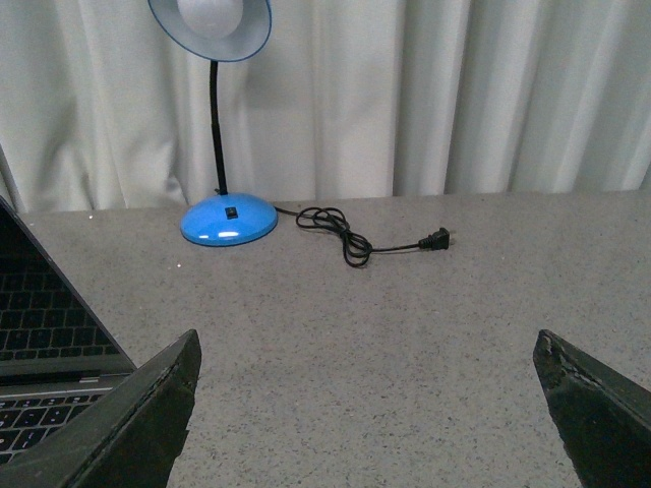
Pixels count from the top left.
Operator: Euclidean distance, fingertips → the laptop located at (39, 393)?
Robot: 0.357 meters
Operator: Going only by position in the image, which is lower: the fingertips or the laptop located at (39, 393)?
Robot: The laptop located at (39, 393)
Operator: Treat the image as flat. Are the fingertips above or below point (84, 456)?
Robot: Above
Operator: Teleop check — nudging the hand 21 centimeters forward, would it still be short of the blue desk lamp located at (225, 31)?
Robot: Yes
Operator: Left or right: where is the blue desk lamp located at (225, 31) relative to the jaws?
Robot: Left
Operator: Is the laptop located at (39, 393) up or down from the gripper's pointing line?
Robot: Down
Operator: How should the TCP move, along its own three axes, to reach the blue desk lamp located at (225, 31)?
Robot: Left 0.108 meters, then up 0.057 meters, then forward 0.374 meters
